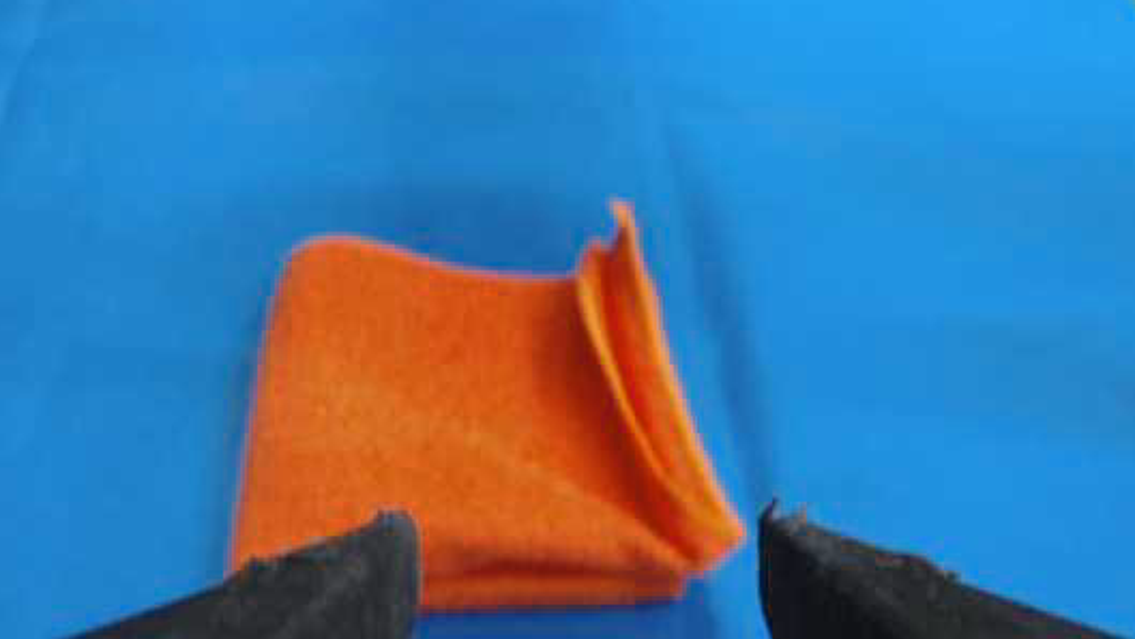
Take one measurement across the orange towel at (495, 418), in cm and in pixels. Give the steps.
Actual size ≈ 13.6 cm
Opposite edges: (247, 449), (683, 396)
Size in pixels = √((683 - 247)² + (449 - 396)²) = 439 px
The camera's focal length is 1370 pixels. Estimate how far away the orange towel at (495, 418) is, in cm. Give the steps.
Depth = focal length × actual size / size in pixels = 1370 × 13.6 / 439 = 42.4 cm
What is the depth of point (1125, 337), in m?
0.501
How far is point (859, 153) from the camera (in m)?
0.571
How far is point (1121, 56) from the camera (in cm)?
62.7
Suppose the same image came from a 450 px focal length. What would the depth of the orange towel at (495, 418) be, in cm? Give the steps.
Depth = focal length × actual size / size in pixels = 450 × 13.6 / 439 = 13.9 cm
